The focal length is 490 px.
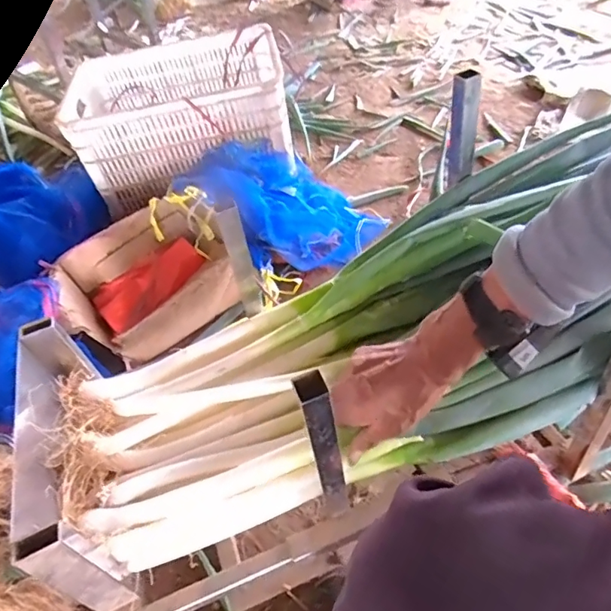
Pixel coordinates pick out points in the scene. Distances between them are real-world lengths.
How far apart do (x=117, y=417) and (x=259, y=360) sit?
0.192m

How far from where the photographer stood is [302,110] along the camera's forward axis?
1788 millimetres

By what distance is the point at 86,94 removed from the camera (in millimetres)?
1467

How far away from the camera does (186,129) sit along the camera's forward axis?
1221 millimetres

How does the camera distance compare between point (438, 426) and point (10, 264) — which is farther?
point (10, 264)

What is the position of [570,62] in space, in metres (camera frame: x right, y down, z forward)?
(1.175, -1.075, 2.156)

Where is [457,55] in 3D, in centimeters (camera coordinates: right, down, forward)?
(71.9, -118.6, 230.6)

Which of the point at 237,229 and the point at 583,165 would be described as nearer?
the point at 237,229

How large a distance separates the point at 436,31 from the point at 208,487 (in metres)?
2.633

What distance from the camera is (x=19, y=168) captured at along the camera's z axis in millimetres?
1544

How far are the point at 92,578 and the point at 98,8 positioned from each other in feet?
6.712

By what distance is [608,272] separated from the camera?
36.7 cm

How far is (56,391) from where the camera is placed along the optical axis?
613mm

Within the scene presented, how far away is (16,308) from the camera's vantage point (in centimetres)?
88.6

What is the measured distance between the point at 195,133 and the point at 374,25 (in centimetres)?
181.0

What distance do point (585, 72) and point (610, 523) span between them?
2.367 m

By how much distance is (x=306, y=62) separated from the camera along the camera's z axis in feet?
7.160

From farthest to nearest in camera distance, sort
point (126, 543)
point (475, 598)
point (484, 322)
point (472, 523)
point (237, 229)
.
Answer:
1. point (237, 229)
2. point (126, 543)
3. point (484, 322)
4. point (472, 523)
5. point (475, 598)

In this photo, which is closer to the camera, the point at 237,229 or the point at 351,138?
the point at 237,229

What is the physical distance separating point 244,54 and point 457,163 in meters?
1.028

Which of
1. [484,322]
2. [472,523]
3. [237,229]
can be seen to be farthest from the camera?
[237,229]

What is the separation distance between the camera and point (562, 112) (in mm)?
1650

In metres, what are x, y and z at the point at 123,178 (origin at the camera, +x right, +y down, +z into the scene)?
(-0.486, -0.338, 1.295)
